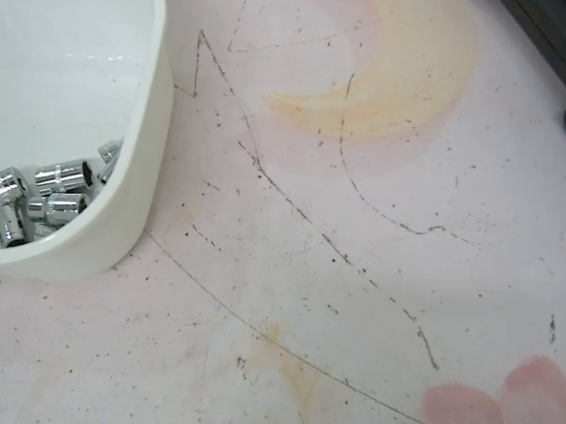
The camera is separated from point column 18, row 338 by 22 centimetres.
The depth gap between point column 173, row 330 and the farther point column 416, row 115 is 5 centimetres.
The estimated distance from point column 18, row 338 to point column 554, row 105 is 32 centimetres.
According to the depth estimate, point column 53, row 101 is 28 centimetres from the camera.
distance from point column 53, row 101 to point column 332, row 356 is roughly 22 centimetres
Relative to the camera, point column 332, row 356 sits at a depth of 22 centimetres.
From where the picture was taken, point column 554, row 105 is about 27 centimetres away.
